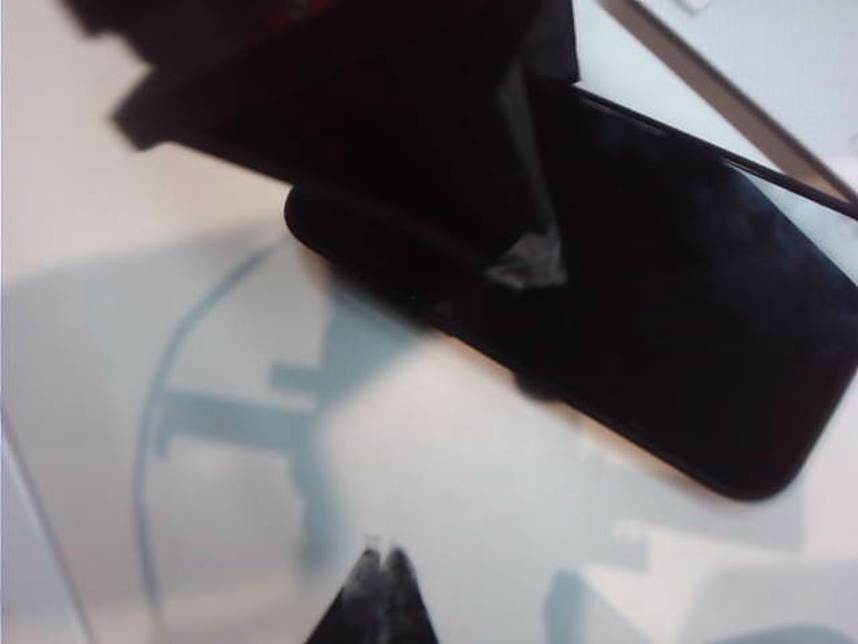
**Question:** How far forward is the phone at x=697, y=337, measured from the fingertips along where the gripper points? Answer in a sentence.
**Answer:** That'd be 75 mm.

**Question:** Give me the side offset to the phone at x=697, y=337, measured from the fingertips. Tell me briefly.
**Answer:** Close to 77 mm right.

